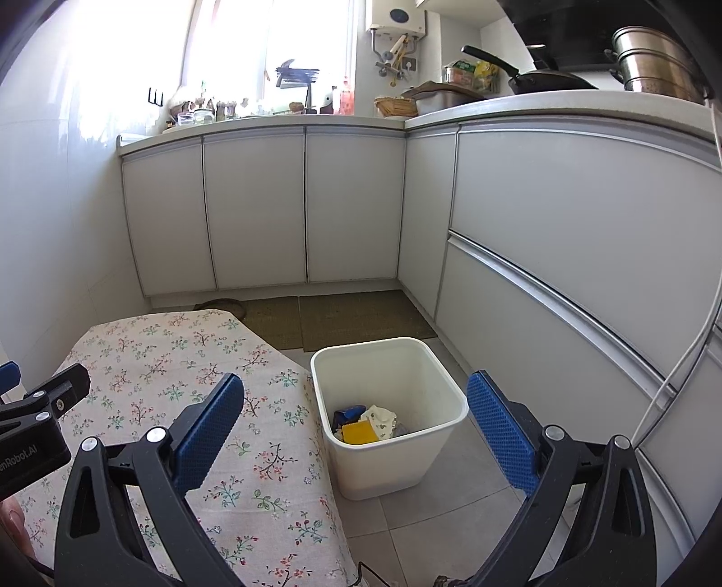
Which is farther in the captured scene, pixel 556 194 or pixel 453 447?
pixel 453 447

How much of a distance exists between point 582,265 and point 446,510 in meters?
0.534

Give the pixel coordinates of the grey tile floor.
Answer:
(451, 519)

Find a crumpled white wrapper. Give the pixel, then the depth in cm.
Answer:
(381, 418), 53.3 cm

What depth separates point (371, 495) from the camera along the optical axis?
45.5 cm

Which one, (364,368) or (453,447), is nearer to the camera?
(364,368)

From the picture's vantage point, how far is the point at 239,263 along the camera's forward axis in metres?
1.080

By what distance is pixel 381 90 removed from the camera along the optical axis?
130.7cm

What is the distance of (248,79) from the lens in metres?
1.190

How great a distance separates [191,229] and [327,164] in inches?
23.64

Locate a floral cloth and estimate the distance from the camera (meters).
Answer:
[190, 379], 0.409 meters

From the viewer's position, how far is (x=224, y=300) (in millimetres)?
1166

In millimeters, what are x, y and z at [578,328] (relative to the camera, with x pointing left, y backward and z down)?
(-378, -361, 50)

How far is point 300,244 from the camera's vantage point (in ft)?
3.613

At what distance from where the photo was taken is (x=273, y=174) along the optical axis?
94.7 centimetres

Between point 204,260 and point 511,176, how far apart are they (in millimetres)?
1114

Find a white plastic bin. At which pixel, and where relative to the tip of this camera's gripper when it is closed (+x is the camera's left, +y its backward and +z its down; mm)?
(397,456), offset (-62, -239, 201)

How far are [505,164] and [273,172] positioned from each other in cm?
79.8

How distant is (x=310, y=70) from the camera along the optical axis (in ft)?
3.441

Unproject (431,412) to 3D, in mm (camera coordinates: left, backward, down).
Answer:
(-146, -492, 219)

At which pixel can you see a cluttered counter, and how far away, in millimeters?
(451, 111), 613 millimeters

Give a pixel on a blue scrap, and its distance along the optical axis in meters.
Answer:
(348, 413), 0.541 meters

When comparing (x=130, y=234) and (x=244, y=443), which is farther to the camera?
(x=130, y=234)
